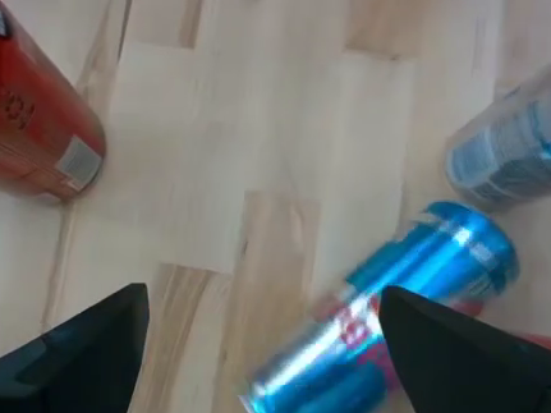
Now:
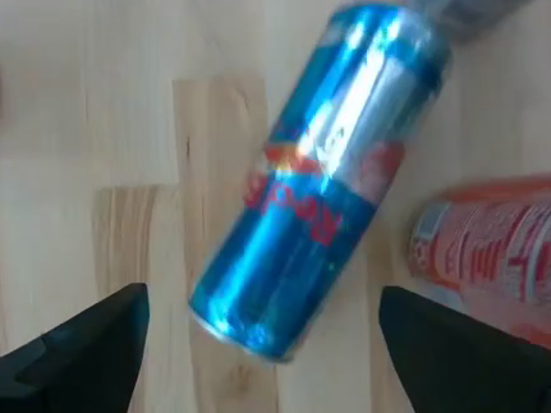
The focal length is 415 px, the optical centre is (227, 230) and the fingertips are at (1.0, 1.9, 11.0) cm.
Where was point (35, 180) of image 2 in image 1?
[112, 243]
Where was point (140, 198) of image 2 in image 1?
[195, 279]
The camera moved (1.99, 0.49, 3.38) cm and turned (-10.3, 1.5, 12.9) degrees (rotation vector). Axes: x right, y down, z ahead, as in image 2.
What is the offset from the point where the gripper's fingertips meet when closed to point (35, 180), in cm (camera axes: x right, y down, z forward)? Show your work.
Same point in image 1: (112, 243)
Lens distortion: small
Corrected for the turn = (112, 243) rotated by (10.3, -1.5, -12.9) degrees = (97, 195)
Disparity in x = 97 - 35 = 62 px
Pixels from centre = 97 - 227 = -130 px
Depth = (focal length × move right - pixels from centre × move ahead) / disparity = (415 × 1.99 - (-130) × 3.38) / 62 = (825.85 - (-439.4)) / 62 = 1265.25 / 62 = 20.4 cm
Right of the camera = (x - centre x) × depth / focal length = (35 - 227) × 20.4 / 415 = -9.4 cm
Down from the camera = (y - centre y) × depth / focal length = (180 - 230) × 20.4 / 415 = -2.5 cm
Offset = (right, down, depth) - fingertips = (-9.4, -2.5, 20.4) - (1.0, 1.9, 11.0) = (-10.4, -4.4, 9.4) cm
Between the fingers? no
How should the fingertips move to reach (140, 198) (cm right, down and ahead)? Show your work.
Same point in image 1: (195, 279)
Lens distortion: small
Corrected for the turn = (195, 279) rotated by (10.3, -1.5, -12.9) degrees = (188, 212)
Disparity in x = 188 - 140 = 48 px
Pixels from centre = 188 - 227 = -39 px
Depth = (focal length × move right - pixels from centre × move ahead) / disparity = (415 × 1.99 - (-39) × 3.38) / 48 = (825.85 - (-131.82)) / 48 = 957.67 / 48 = 20.0 cm
Right of the camera = (x - centre x) × depth / focal length = (140 - 227) × 20.0 / 415 = -4.2 cm
Down from the camera = (y - centre y) × depth / focal length = (198 - 230) × 20.0 / 415 = -1.5 cm
Offset = (right, down, depth) - fingertips = (-4.2, -1.5, 20.0) - (1.0, 1.9, 11.0) = (-5.2, -3.4, 9.0) cm
Between the fingers? no
